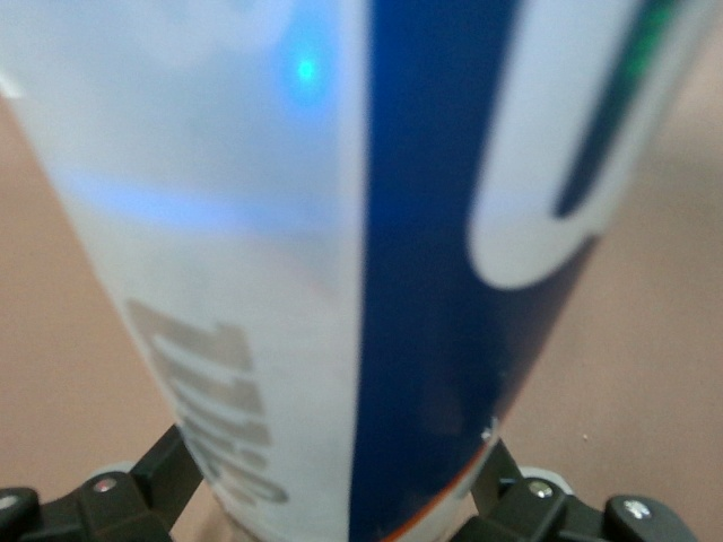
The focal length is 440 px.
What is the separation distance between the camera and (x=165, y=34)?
0.120 m

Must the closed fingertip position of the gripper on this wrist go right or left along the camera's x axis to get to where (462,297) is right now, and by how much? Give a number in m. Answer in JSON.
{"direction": "right", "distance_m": 0.045}

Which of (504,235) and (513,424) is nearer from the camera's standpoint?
(504,235)

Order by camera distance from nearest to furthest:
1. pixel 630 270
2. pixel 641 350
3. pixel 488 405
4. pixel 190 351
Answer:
pixel 190 351
pixel 488 405
pixel 641 350
pixel 630 270

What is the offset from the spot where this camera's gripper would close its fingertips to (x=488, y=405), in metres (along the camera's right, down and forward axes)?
(0.064, -0.006, 0.024)

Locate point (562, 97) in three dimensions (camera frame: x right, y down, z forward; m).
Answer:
(0.065, -0.059, 0.143)

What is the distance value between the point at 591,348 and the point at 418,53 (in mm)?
188

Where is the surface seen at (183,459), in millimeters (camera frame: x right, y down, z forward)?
(-54, 55, 130)

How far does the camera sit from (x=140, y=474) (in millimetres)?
115

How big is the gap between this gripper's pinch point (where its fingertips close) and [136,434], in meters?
0.094

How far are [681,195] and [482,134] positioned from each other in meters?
0.295

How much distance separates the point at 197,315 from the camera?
152 millimetres

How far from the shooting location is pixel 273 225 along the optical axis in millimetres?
135

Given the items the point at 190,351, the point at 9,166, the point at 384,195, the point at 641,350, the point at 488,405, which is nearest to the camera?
the point at 384,195

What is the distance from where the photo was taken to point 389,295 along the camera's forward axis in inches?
5.13

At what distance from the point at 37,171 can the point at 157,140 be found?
10.05 inches

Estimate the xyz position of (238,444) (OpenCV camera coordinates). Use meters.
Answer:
(-0.042, 0.057, 0.147)

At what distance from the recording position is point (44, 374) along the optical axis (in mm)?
208

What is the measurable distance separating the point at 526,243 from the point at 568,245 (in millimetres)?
105

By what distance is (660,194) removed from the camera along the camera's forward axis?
0.333 meters

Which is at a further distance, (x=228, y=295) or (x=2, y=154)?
(x=2, y=154)

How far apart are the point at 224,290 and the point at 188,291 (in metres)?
0.020

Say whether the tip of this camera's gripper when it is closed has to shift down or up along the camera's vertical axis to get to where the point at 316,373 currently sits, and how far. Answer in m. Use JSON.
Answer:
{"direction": "up", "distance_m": 0.033}

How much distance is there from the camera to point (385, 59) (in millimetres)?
112

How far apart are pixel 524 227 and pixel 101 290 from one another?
0.226m

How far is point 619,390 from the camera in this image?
0.215 metres
